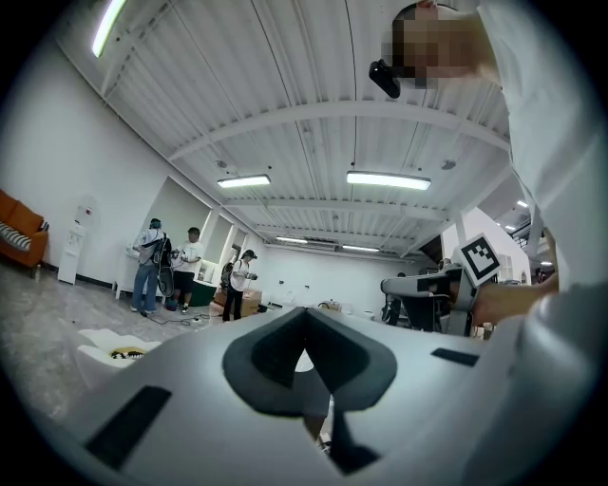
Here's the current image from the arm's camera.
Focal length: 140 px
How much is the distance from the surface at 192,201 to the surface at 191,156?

120.1 centimetres

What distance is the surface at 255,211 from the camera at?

I'd say 409.2 centimetres.

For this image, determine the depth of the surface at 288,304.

It's roughly 465.0 centimetres from the lens.

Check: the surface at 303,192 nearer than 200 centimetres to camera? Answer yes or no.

no

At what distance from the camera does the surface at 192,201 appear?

It's roughly 297.0 centimetres from the lens.

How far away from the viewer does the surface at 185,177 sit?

I'd say 261.0 centimetres.

